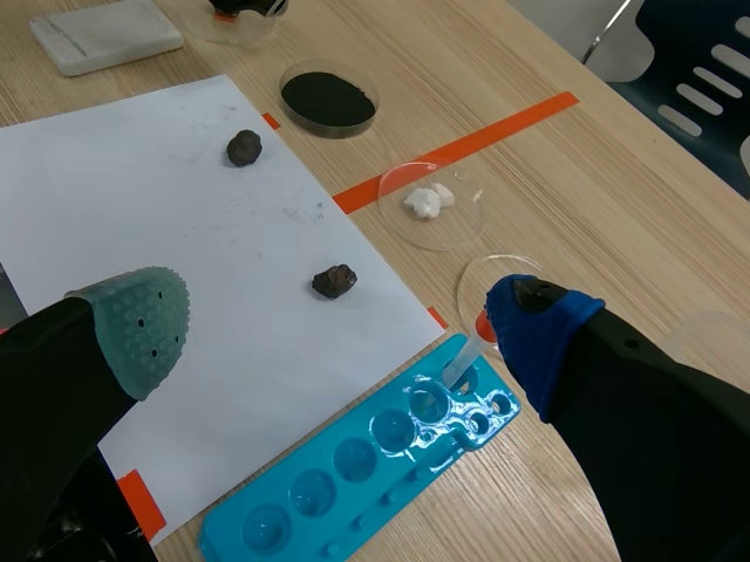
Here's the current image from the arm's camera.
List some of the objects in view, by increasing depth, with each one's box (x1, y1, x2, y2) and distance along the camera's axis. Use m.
blue tube rack: [199, 335, 520, 562], 0.207 m
dark brown rock: [312, 265, 357, 299], 0.305 m
white paper sheet: [0, 76, 442, 543], 0.308 m
dark brown rock: [226, 130, 262, 166], 0.348 m
clear petri dish: [457, 252, 545, 356], 0.360 m
white chunk: [403, 187, 441, 219], 0.366 m
white chunk: [29, 0, 184, 76], 0.376 m
clear petri dish: [662, 311, 750, 392], 0.377 m
white chunk: [431, 183, 456, 208], 0.379 m
clear petri dish: [377, 157, 484, 251], 0.379 m
clear petri dish: [279, 60, 380, 138], 0.399 m
black powder: [281, 71, 376, 128], 0.415 m
clear petri dish: [168, 0, 277, 44], 0.435 m
dark blue chair: [609, 0, 750, 199], 1.017 m

